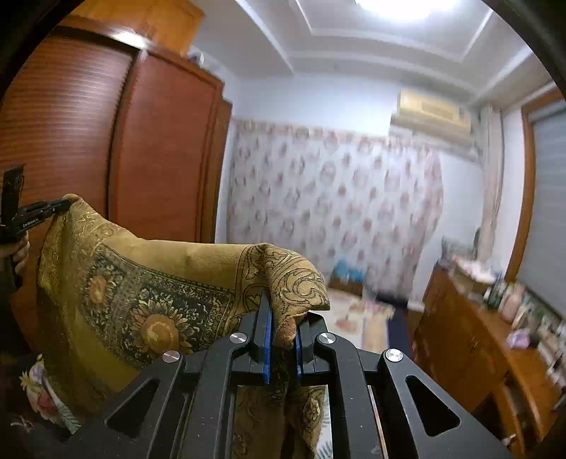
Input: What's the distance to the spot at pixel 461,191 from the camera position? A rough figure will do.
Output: 1.6 meters
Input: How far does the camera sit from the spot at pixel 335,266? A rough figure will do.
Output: 2.2 meters
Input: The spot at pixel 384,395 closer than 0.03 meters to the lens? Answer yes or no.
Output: no
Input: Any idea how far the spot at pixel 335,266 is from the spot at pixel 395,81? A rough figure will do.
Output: 2.1 meters
